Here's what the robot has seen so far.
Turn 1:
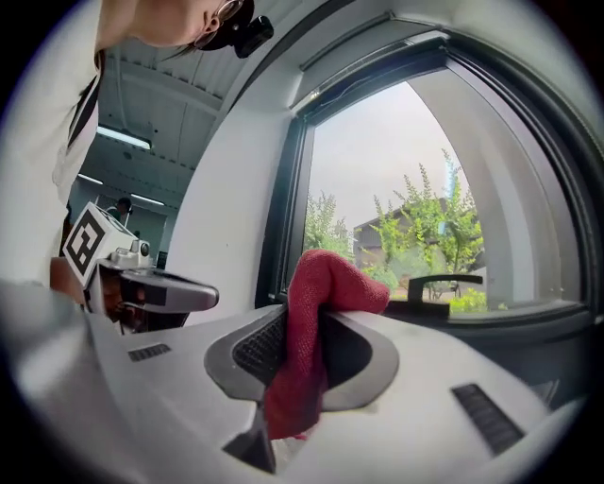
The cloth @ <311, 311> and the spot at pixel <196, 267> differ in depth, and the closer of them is the cloth @ <311, 311>.
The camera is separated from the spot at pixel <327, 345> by 84 millimetres.
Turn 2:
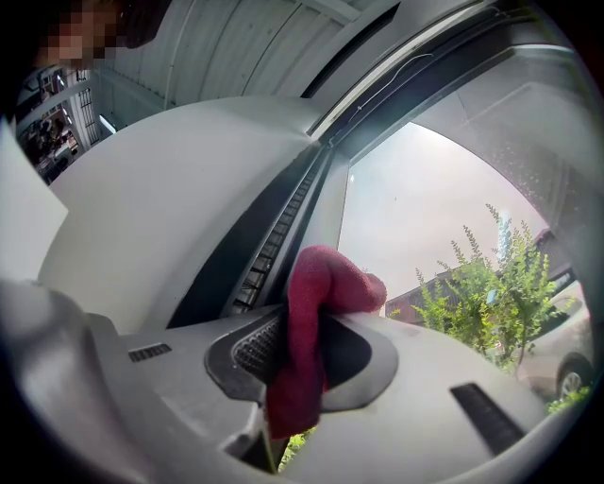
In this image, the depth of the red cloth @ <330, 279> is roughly 95 millimetres.
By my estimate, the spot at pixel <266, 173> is 225 millimetres from the camera.
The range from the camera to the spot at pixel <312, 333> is 89 millimetres.
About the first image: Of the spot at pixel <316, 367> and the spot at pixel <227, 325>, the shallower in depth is the spot at pixel <227, 325>.
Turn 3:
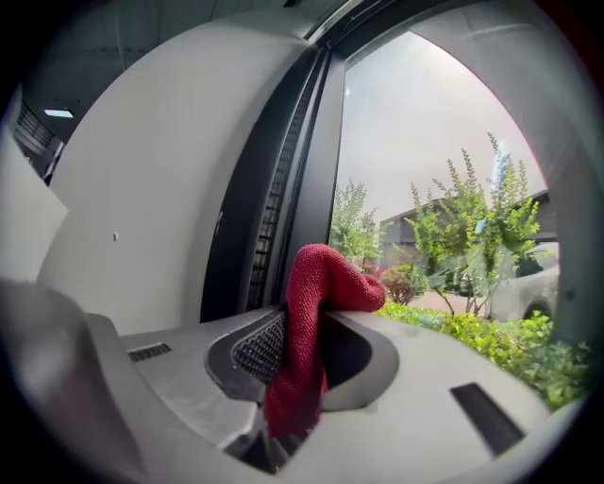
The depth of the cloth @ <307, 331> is 81 millimetres.
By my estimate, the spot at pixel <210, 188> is 137 millimetres from the camera.
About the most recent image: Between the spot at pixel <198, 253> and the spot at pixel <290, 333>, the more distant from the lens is the spot at pixel <198, 253>.
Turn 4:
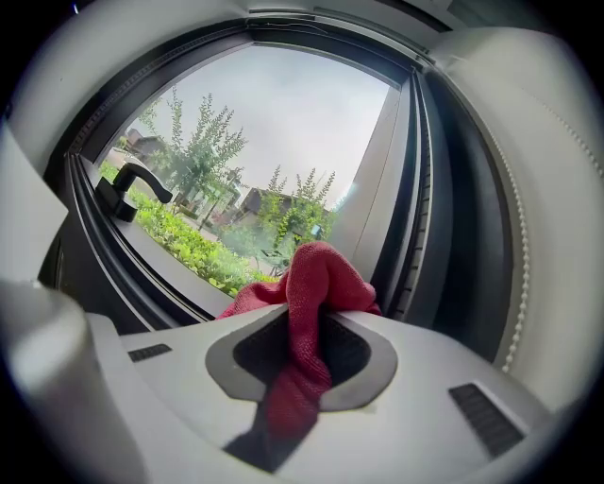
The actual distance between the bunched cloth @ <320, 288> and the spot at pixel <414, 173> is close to 146 millimetres.
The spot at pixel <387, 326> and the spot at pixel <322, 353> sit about 53 millimetres from each other.
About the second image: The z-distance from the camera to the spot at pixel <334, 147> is 343 millimetres.
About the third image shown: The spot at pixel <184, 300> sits 116 millimetres from the camera.
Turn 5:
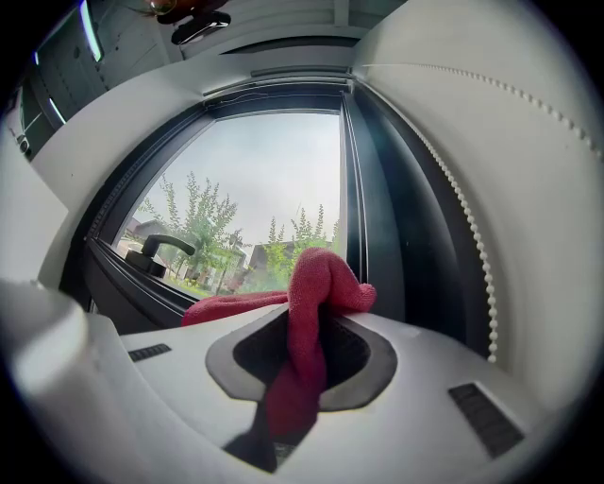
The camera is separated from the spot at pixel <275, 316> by 81 millimetres.
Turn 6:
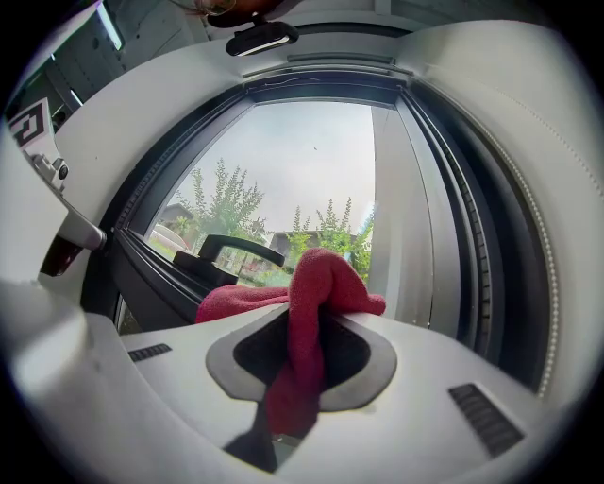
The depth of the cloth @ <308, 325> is 84 millimetres.
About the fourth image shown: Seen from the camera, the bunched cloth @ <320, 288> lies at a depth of 94 millimetres.
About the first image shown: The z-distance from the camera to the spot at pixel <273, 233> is 436 millimetres.
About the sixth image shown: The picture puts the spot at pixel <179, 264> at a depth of 166 millimetres.
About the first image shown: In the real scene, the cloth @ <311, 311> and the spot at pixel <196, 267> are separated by 320 millimetres, point to point.
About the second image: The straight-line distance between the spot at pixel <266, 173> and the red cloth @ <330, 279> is 206 millimetres.
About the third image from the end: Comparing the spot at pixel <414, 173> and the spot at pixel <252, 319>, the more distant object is the spot at pixel <414, 173>.
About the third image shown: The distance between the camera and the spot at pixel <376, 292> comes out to 95 millimetres.
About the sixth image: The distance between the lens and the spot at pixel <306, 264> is 98 millimetres.
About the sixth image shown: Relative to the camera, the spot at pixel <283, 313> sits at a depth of 85 millimetres.
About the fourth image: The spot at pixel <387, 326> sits 61 millimetres from the camera.
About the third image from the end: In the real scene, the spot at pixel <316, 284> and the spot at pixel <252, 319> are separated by 46 millimetres, point to point.
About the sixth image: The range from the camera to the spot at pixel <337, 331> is 75 millimetres.
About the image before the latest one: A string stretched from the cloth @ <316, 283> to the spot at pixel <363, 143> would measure 213 millimetres.
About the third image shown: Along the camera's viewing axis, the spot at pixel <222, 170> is 143 millimetres out.
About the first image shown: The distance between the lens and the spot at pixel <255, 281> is 386 millimetres.
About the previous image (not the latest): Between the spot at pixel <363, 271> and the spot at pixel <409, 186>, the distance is 98 millimetres.
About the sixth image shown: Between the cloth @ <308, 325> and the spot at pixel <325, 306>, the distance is 18 millimetres.
